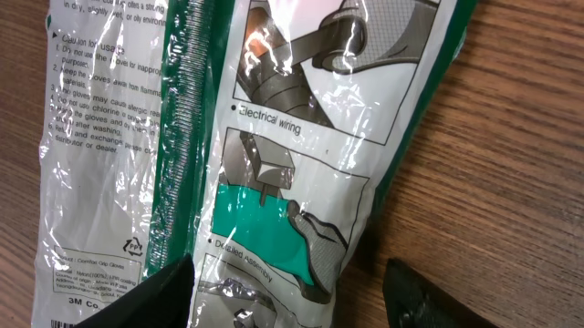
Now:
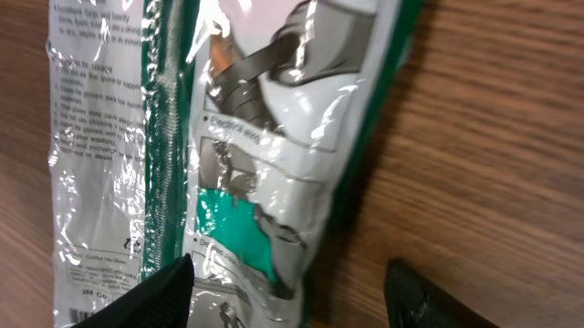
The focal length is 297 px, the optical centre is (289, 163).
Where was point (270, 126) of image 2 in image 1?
[312, 116]
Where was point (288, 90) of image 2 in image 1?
[337, 78]
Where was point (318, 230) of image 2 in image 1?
[360, 228]
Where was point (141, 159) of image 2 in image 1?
[152, 151]
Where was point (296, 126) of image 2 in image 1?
[343, 116]
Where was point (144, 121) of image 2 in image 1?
[160, 109]
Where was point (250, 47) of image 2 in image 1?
[295, 31]
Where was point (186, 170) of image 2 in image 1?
[205, 164]
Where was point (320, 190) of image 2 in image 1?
[366, 186]
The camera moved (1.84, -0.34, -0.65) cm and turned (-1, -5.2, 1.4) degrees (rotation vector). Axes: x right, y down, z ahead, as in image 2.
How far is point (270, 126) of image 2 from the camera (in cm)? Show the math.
Match in image 1: (312, 116)
Lens distortion: small
Corrected for the turn = (312, 116) rotated by (1, 5.2, -1.4) degrees = (338, 109)
Parallax in x = 338 - 270 = 68 px
Pixels from centre = 338 - 289 = 49 px
Depth = (focal length · move right - pixels from centre · move ahead) / parallax = (297 · 1.84 - 49 · (-0.65)) / 68 = (546.48 - (-31.85)) / 68 = 578.33 / 68 = 8.5 cm
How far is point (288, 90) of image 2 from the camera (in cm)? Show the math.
Match in image 1: (337, 78)
Lens distortion: small
Corrected for the turn = (337, 78) rotated by (1, 5.2, -1.4) degrees = (363, 69)
Parallax in x = 363 - 288 = 75 px
Pixels from centre = 363 - 289 = 74 px
Depth = (focal length · move right - pixels from centre · move ahead) / parallax = (297 · 1.84 - 74 · (-0.65)) / 75 = (546.48 - (-48.1)) / 75 = 594.58 / 75 = 7.9 cm
